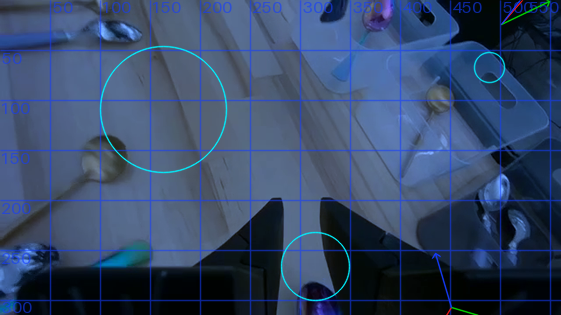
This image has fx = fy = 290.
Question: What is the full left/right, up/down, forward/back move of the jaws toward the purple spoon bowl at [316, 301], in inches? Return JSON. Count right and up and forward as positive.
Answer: {"right_in": 0.7, "up_in": -4.7, "forward_in": 2.7}

